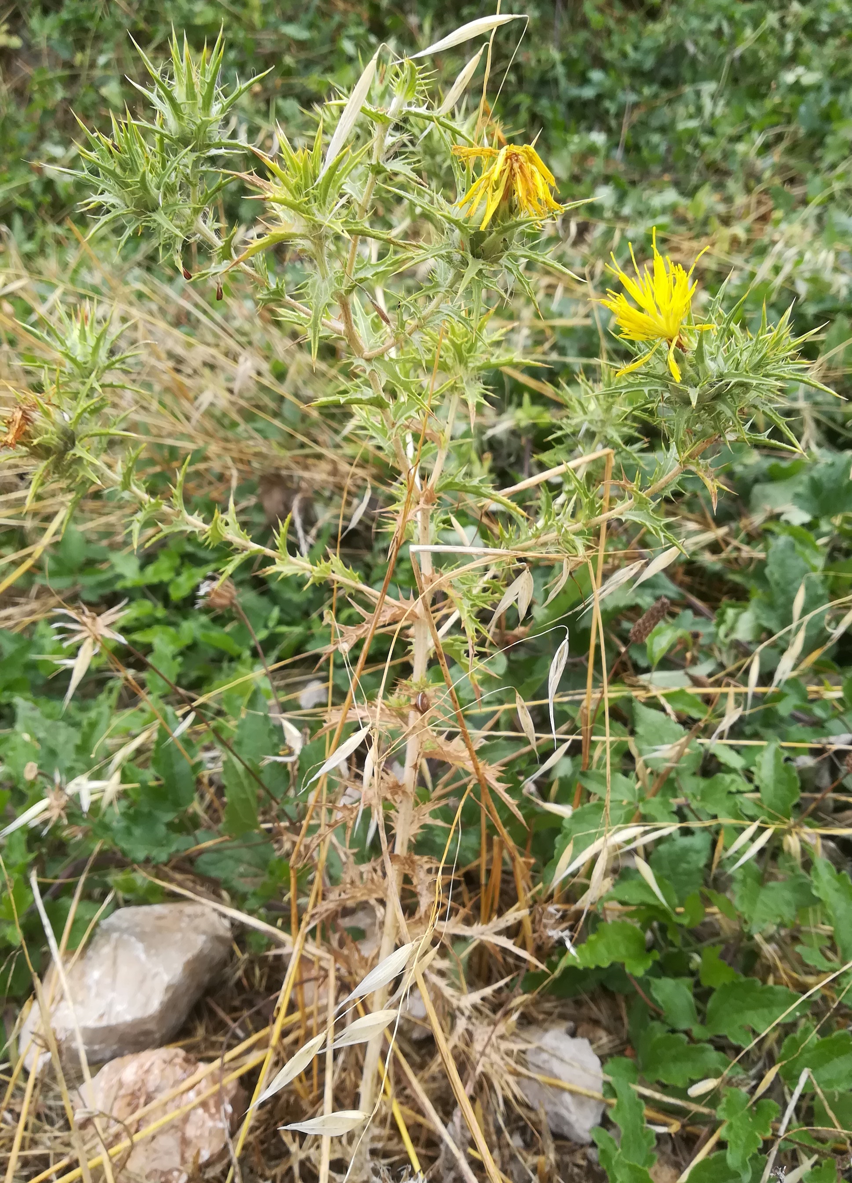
Query: distance from camera to the small stone at x=135, y=981 (millimeters)? Digits only.
Result: 391
Query: how wide is the small stone at x=135, y=981, more than 94 mm? Answer yes or no.
Result: no
Query: Need to know how long the small stone at x=135, y=981 is before moving on. Report lengths in millimeters. Digits only.
Result: 105
Query: Measured side to side, is the dried thistle head at x=86, y=637 larger than 12 mm? Answer yes or no.
Result: yes
Query: Tell me the width of the yellow flower head at x=655, y=305 in the real world. Report lengths in millimeters. Digits only.
Result: 34
Query: Roughly how long would you say the dried thistle head at x=86, y=637 is (millimeters)? Digits only.
Result: 51
